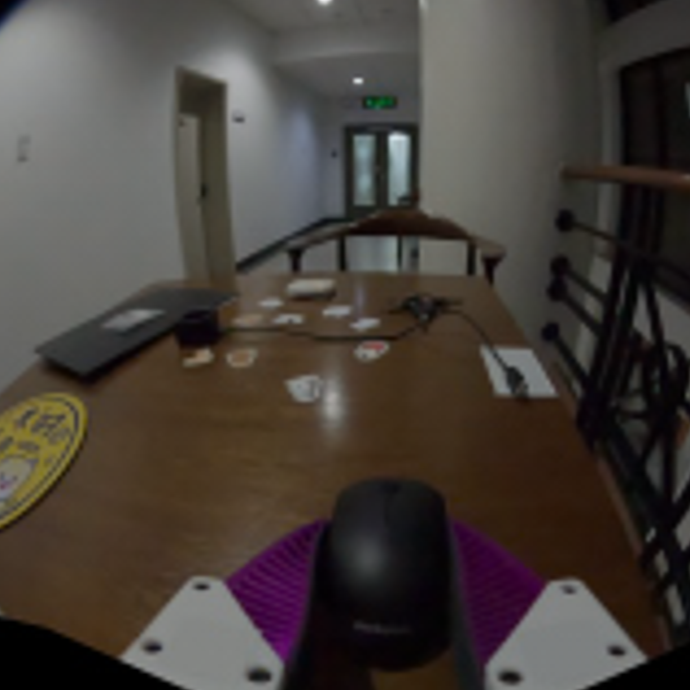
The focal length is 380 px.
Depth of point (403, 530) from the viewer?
0.12 m

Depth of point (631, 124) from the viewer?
3.03 m

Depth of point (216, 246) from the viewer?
3.67 m

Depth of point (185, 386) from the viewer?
0.36 m

